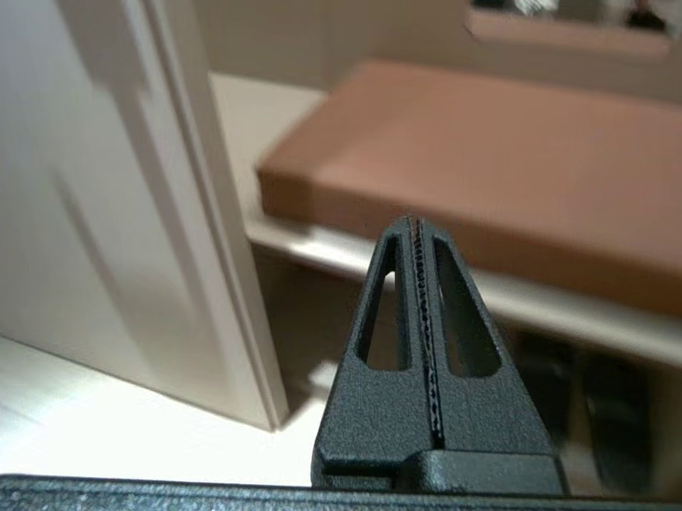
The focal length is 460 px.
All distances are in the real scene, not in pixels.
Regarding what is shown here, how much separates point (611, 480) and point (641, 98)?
65.8 centimetres

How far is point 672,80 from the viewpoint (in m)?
0.737

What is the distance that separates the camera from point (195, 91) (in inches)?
18.17

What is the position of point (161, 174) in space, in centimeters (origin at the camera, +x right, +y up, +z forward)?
(-20.3, 9.2, 53.0)

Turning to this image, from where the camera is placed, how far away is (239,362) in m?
0.756

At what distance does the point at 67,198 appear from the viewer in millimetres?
635

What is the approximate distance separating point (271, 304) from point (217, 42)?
62.5cm

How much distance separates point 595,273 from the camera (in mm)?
535

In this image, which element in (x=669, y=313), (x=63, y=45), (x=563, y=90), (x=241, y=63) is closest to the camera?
(x=63, y=45)

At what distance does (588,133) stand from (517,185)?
0.198m

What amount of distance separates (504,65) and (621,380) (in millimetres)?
631

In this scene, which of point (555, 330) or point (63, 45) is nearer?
point (63, 45)

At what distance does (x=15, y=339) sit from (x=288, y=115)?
0.830 metres

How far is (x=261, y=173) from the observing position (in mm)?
671

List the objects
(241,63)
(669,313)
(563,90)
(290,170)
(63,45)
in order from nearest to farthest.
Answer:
(63,45), (669,313), (290,170), (563,90), (241,63)

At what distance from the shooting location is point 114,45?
435 mm

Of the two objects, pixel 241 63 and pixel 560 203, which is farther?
pixel 241 63

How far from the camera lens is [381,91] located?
31.49 inches

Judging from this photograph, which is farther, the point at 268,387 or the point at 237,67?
the point at 237,67

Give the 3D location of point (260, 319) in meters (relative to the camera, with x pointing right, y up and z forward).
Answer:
(-0.124, -0.100, 0.713)

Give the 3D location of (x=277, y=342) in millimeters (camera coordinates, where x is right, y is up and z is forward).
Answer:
(-134, -186, 981)

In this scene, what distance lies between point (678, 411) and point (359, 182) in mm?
603

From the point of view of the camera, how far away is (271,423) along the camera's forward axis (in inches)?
34.79
